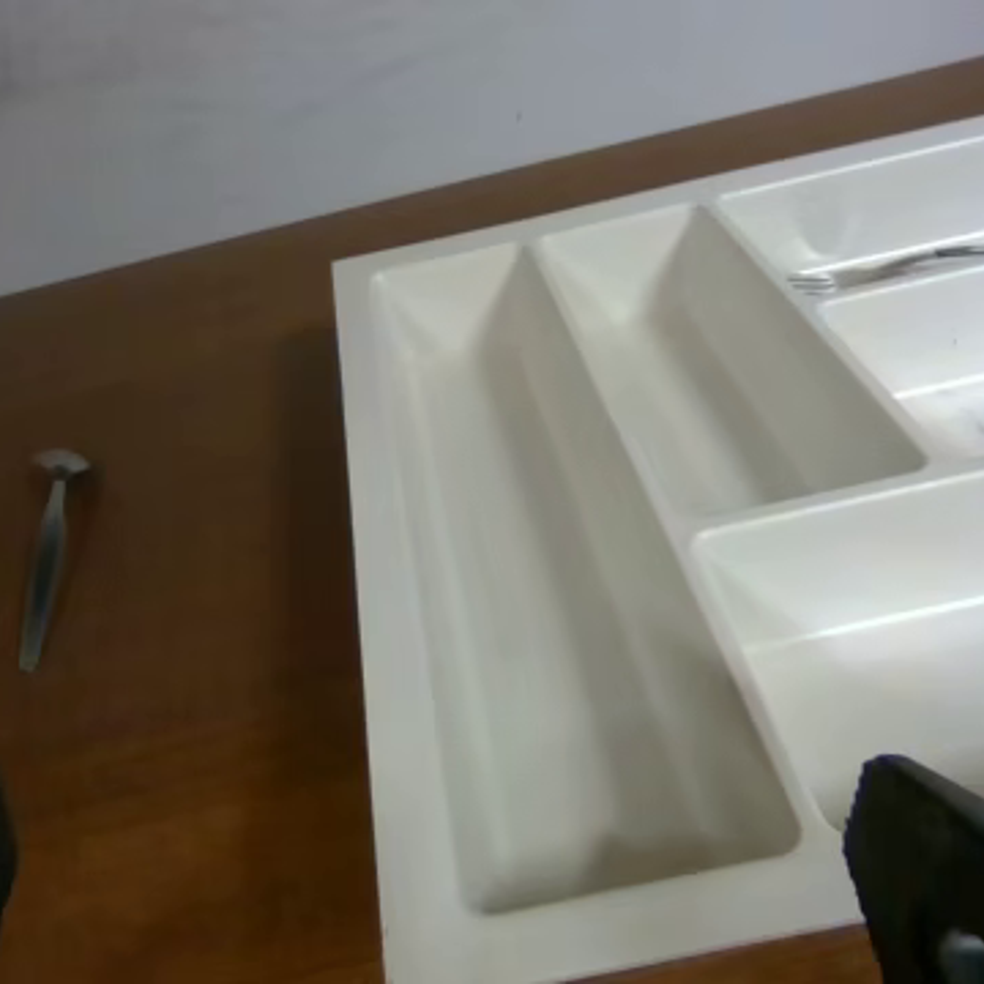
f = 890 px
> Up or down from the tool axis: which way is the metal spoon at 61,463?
down
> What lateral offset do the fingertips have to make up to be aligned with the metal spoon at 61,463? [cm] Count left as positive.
18.2
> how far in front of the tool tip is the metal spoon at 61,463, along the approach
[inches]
12.5
